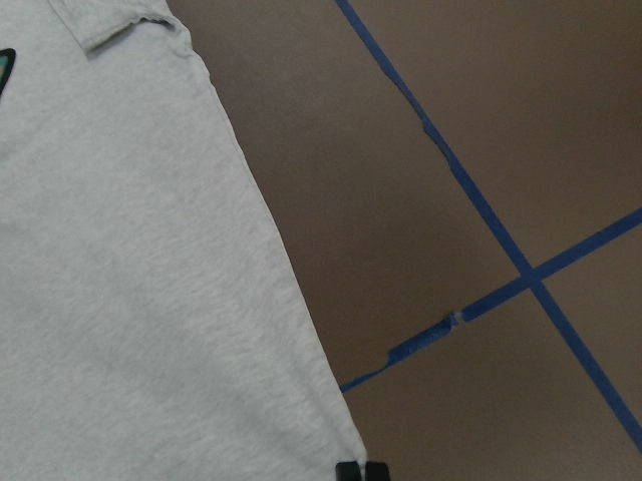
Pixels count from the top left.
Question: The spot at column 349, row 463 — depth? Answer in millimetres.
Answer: 177 millimeters.

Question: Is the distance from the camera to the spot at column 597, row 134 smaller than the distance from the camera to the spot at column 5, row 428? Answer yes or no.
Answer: No.

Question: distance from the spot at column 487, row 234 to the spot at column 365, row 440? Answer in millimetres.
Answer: 174 millimeters.

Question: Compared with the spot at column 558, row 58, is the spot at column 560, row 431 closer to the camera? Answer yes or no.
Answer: Yes.

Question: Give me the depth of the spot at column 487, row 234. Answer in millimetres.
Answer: 352 millimeters.

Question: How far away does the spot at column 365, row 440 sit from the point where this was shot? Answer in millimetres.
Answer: 319 millimeters.

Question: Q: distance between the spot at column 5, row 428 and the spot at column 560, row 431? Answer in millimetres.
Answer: 379 millimeters.

